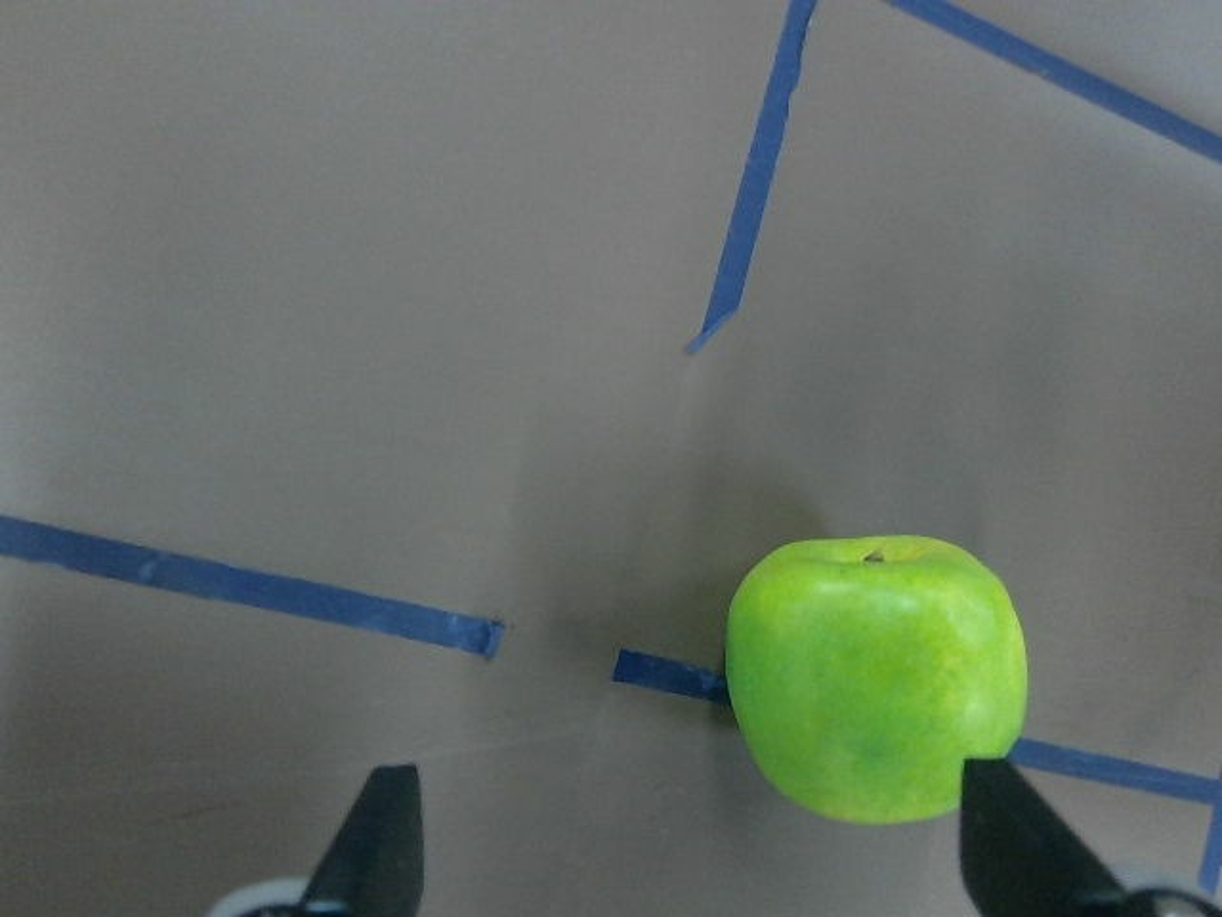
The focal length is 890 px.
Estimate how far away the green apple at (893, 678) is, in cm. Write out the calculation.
True span ≈ 7.9 cm
Endpoints: (731, 687), (1026, 672)
Apparent span = √((1026 - 731)² + (687 - 672)²) = 295 px
Distance from the camera = focal length · true span / apparent span = 890 · 7.9 / 295 = 23.8 cm
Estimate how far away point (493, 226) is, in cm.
25.7
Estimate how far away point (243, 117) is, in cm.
23.9
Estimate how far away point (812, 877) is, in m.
0.288
